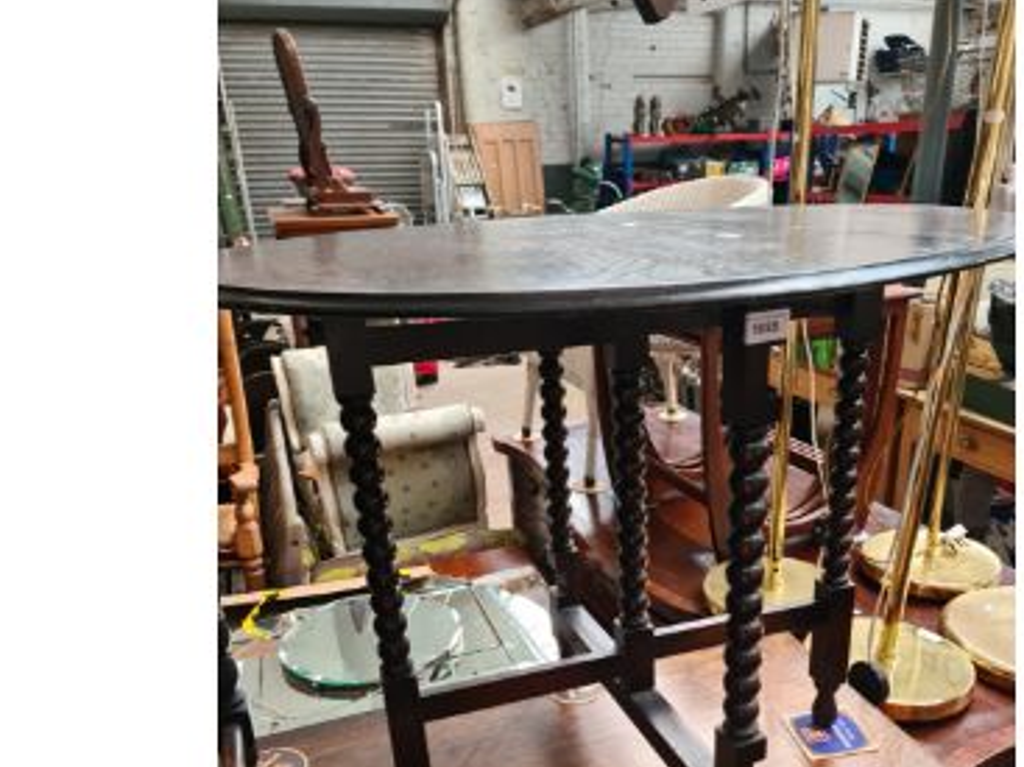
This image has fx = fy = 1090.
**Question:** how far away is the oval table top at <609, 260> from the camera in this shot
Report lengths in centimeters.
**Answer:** Around 113.6 centimeters.

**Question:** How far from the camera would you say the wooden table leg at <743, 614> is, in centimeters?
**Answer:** 126.7 centimeters.

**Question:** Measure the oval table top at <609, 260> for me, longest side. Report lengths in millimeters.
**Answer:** About 832 millimeters, I think.

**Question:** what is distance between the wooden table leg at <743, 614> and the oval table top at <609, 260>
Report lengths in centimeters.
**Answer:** It's about 43.1 centimeters.

